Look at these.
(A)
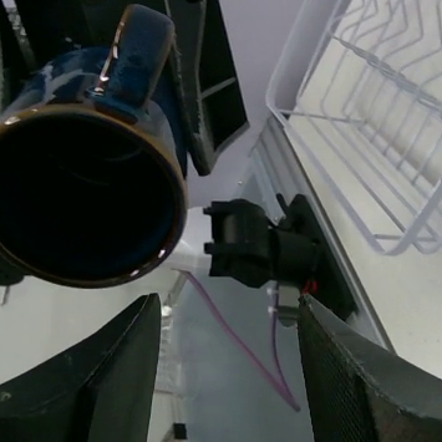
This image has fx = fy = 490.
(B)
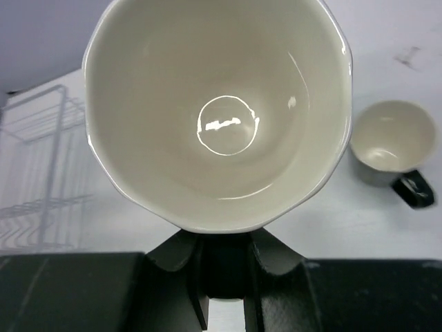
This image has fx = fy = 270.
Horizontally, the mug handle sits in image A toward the left.
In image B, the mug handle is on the right.
